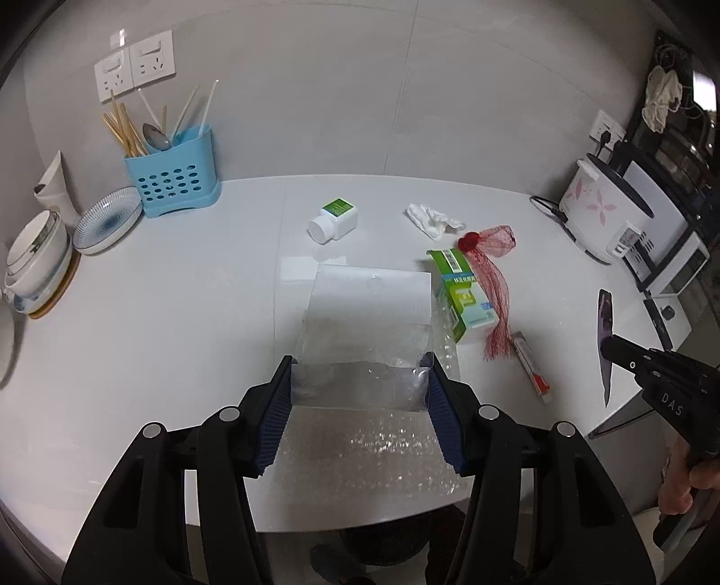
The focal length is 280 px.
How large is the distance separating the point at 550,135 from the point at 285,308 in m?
0.671

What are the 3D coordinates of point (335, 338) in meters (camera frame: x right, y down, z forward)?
(-0.010, 0.020, 0.128)

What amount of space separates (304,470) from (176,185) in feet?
1.508

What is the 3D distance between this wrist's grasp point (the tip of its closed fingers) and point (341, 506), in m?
0.179

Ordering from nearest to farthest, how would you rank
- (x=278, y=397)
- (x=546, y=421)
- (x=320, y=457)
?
(x=278, y=397) → (x=320, y=457) → (x=546, y=421)

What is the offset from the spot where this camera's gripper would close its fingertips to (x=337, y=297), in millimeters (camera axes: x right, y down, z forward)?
(-10, -34, 8)

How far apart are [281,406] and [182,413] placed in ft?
0.736

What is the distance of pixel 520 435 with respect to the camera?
0.205 feet

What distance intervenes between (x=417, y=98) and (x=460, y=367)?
44.2cm

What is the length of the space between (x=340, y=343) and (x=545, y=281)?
0.448 meters

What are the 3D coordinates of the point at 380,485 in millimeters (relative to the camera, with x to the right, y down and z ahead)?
(22, 182, 220)

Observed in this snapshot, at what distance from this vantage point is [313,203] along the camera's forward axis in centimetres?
44.9

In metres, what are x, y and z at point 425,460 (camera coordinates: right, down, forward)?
(0.069, 0.166, 0.238)

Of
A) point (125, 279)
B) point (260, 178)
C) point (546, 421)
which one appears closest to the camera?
point (546, 421)

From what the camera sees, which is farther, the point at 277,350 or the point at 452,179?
the point at 452,179

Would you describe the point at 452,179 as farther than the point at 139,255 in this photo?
Yes

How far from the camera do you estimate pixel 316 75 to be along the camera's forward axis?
0.338 meters

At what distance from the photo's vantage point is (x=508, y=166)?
522mm

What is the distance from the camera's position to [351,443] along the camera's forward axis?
0.243 metres

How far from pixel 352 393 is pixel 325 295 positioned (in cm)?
5.2

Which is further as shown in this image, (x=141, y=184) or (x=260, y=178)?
(x=260, y=178)

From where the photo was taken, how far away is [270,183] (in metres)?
0.474

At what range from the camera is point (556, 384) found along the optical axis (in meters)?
0.297

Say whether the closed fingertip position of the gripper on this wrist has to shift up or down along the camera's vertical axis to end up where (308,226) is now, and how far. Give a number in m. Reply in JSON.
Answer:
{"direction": "up", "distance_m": 0.134}

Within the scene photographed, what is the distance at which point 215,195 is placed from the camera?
0.425 m

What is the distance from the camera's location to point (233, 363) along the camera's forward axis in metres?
0.276

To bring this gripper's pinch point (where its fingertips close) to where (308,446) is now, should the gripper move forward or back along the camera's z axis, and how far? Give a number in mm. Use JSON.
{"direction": "forward", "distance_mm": 106}
